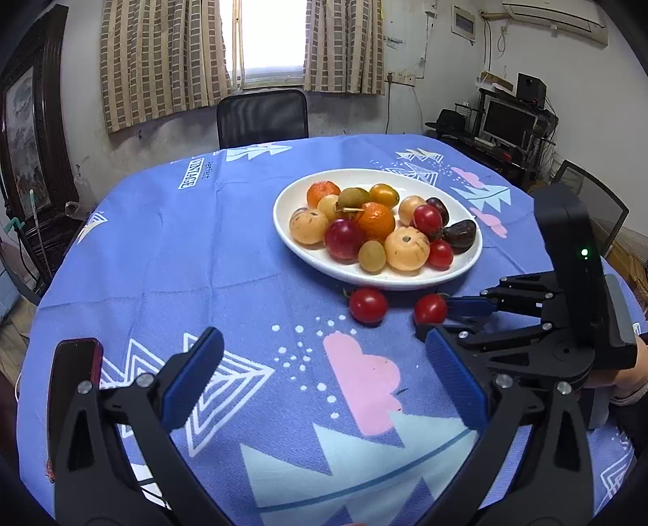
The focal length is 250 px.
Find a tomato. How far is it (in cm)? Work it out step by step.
Pixel: (367, 304)
Endpoints: (349, 305), (388, 305)
Span in pixels = 388 − 349 = 39 px
Real span ≈ 3.2 cm
Distance = focal length × real span ÷ span in pixels = 250 × 3.2 ÷ 39 = 20.5 cm
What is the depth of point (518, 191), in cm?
41.2
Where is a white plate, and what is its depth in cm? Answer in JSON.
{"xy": [291, 200], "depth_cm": 31.4}
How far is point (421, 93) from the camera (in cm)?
131.9
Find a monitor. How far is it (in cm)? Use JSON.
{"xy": [507, 123], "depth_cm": 117.8}
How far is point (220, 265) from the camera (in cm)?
25.3
